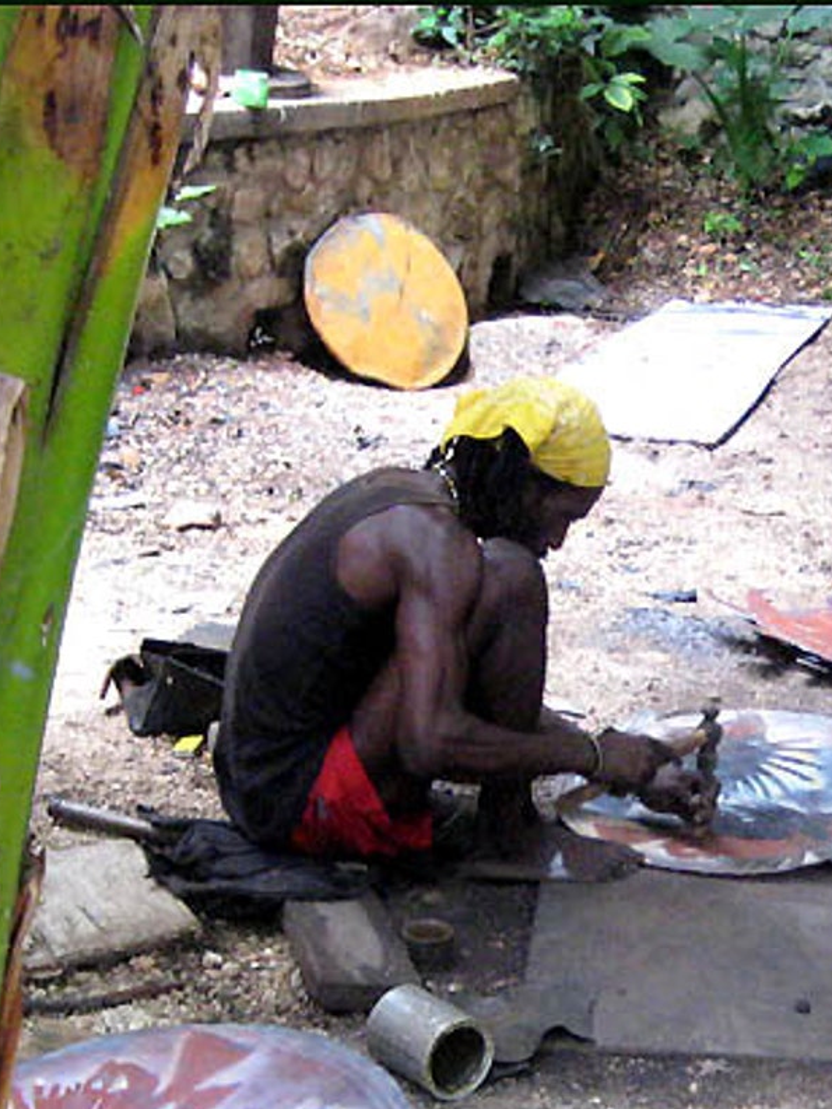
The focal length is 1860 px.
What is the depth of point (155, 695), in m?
4.152
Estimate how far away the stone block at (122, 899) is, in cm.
333.0
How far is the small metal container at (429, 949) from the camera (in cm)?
334.2
